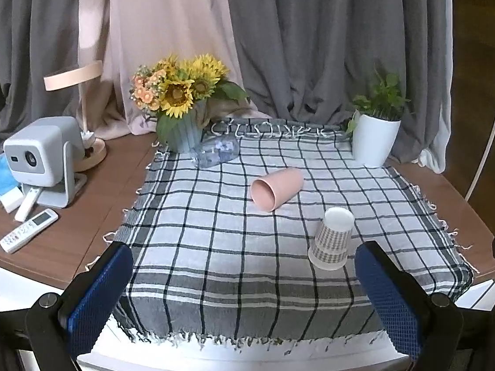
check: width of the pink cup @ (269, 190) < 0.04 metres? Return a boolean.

false

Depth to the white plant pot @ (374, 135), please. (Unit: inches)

27.0 inches

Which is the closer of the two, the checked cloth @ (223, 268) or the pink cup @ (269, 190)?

the checked cloth

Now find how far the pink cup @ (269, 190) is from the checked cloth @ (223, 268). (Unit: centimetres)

19.9 centimetres

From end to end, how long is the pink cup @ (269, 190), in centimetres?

12.1 centimetres

